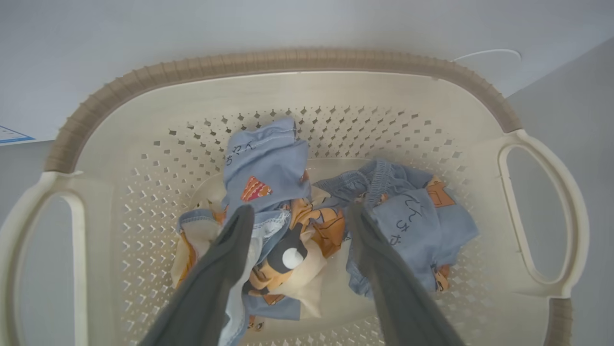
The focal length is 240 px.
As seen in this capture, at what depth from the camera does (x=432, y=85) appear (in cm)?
16.8

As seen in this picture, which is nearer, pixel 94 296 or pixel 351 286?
pixel 94 296

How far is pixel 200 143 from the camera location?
18.4 cm

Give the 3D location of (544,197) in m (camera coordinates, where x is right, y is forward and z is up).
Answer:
(0.322, 0.310, -0.040)

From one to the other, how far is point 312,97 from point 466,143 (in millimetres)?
128

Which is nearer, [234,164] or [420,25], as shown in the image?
[420,25]

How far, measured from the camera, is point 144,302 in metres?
0.15

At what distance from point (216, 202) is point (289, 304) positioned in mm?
117

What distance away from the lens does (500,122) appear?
0.533ft

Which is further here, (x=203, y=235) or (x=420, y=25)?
(x=203, y=235)

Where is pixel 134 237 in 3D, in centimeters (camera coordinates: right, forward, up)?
(-11.3, 15.6, -4.6)

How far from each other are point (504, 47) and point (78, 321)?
0.31m

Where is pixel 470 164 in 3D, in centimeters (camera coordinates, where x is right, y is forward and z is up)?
(13.3, 19.0, 0.2)

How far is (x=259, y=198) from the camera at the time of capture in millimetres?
175

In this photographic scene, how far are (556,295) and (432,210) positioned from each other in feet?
0.29

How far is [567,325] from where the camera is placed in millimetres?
134

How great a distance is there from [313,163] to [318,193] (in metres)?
0.04

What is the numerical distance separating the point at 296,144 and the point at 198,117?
0.07 metres

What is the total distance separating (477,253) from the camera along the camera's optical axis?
0.639ft

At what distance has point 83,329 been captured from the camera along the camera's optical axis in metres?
0.12

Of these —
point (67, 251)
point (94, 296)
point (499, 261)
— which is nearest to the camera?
point (94, 296)

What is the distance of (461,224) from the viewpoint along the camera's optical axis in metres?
0.18

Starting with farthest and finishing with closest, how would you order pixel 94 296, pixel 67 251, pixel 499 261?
pixel 67 251, pixel 499 261, pixel 94 296
